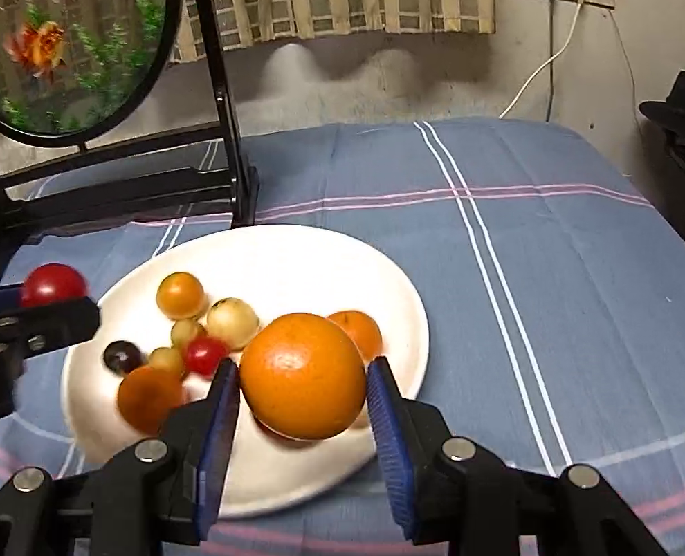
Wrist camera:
Q: How far does the black-framed round goldfish screen located at x=64, y=10 lie from the point of view of this shot in mm?
A: Seen from the camera, the black-framed round goldfish screen located at x=64, y=10 lies at a depth of 285 mm.
Q: I want to know how far the blue striped tablecloth located at x=555, y=238 is from the camera. (in mm)
A: The scene depth at the blue striped tablecloth located at x=555, y=238 is 347 mm.
Q: How far is point x=203, y=67 from me, looking through this camera in mm?
A: The estimated depth of point x=203, y=67 from the camera is 921 mm.
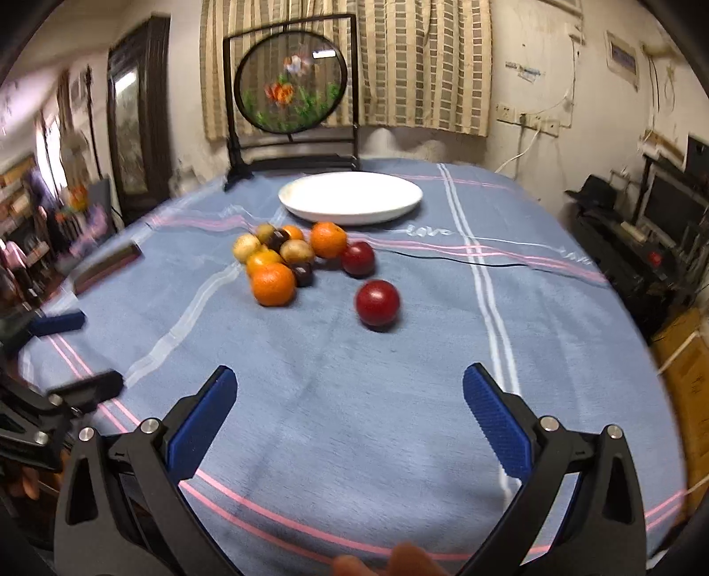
Q: How far does the plate located at x=350, y=197 lie from the point of view of this shot in mm?
A: Seen from the camera, the plate located at x=350, y=197 lies at a depth of 506 mm.
Q: I want to know how far point x=554, y=293 is from the camera. (in mm)
A: The scene depth at point x=554, y=293 is 257 mm.
Q: How far is point x=468, y=220 from me, looking through this camera in mm?
A: The estimated depth of point x=468, y=220 from the camera is 410 mm.
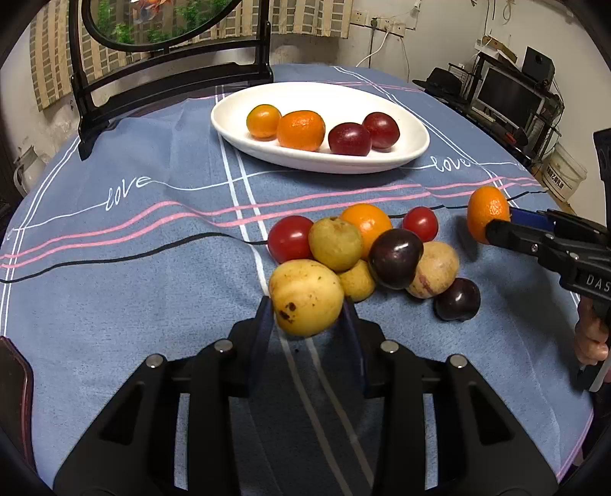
Q: How far does the spotted yellow fruit located at x=306, y=297 lie from the point of view of this shot in mm?
A: Seen from the camera, the spotted yellow fruit located at x=306, y=297 lies at a depth of 101 mm.
Q: I want to know how far point x=388, y=148 is from the camera. (in mm)
A: The scene depth at point x=388, y=148 is 236 mm.
Q: How far is point x=165, y=223 from me, looking through this camera in mm?
A: The estimated depth of point x=165, y=223 from the camera is 144 mm.
